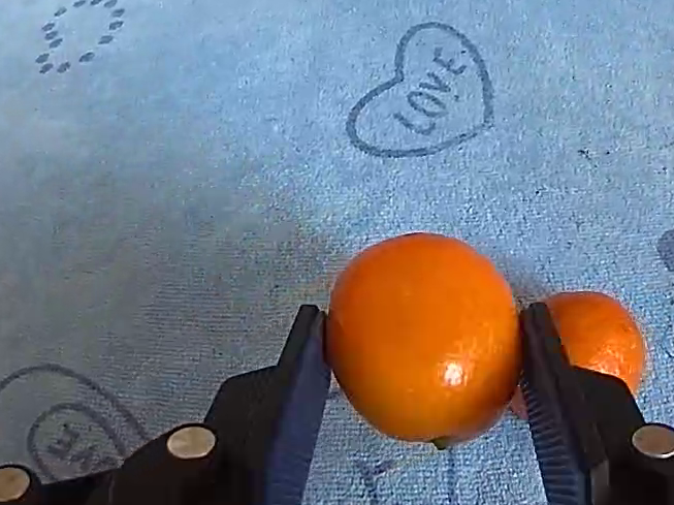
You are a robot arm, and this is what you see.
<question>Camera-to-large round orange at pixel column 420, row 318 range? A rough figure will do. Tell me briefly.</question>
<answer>11 cm.</answer>
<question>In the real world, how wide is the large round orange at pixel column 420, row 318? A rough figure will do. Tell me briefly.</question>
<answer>Approximately 3 cm.</answer>
